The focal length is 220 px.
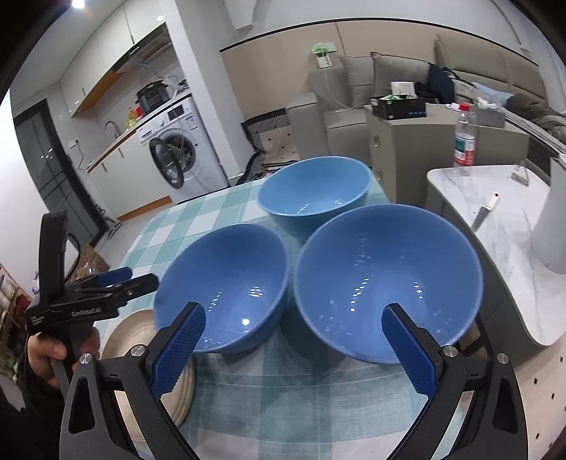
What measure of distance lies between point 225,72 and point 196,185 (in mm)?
1089

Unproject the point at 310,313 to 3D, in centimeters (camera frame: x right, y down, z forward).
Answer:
(1.4, 5.4, 16.6)

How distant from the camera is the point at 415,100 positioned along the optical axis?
21.17 inches

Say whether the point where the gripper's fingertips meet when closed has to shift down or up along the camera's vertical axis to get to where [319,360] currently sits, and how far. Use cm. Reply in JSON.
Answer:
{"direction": "down", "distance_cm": 8.6}

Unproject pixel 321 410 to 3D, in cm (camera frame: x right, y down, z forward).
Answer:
(2.8, 16.2, 16.6)

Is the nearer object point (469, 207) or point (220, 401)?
point (220, 401)

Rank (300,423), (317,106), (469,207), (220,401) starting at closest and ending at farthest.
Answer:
(300,423) < (220,401) < (469,207) < (317,106)

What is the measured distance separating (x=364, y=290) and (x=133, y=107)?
9.257 ft

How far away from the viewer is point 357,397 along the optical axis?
0.167 meters

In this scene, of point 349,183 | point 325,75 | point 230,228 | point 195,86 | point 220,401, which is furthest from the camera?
point 325,75

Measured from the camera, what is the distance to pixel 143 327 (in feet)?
0.889

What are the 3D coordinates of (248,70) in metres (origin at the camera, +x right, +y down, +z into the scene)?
(-0.395, -1.555, 1.447)

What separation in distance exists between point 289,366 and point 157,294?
0.578 feet

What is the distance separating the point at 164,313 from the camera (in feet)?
0.686

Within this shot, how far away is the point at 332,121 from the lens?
1.189 m

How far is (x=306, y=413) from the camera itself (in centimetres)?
16.7

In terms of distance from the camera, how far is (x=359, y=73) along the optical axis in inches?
46.06

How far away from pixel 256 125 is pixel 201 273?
194.0 cm

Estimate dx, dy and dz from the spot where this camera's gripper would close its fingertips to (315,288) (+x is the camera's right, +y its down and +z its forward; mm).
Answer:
(20, 4, 72)

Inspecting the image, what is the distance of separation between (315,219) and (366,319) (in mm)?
125

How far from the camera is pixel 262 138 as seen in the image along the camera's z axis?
6.275 feet

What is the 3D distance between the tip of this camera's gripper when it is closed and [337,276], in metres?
0.106

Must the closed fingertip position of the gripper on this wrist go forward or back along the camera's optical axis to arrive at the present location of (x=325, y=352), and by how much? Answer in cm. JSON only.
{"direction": "forward", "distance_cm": 8.2}

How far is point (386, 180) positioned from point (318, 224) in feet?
2.381

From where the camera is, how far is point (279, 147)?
6.490 feet

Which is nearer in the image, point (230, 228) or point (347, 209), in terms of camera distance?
point (347, 209)

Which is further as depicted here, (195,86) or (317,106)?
(195,86)
